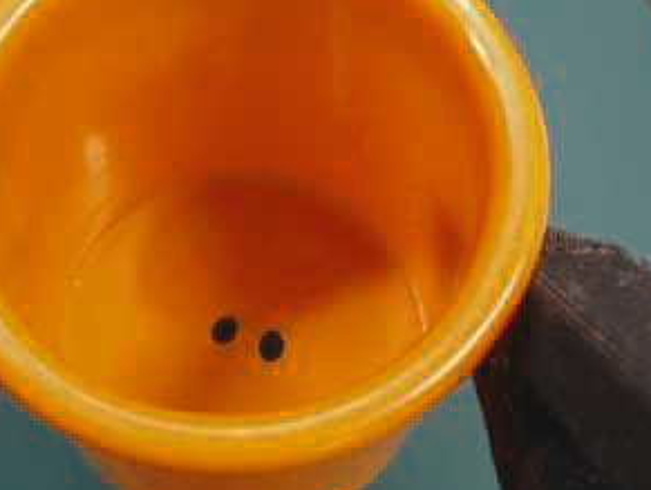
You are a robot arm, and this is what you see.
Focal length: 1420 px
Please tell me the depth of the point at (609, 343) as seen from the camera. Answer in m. 0.116
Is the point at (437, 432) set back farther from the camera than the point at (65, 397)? yep
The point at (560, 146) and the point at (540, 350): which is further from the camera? point at (560, 146)
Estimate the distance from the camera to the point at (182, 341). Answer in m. 0.163
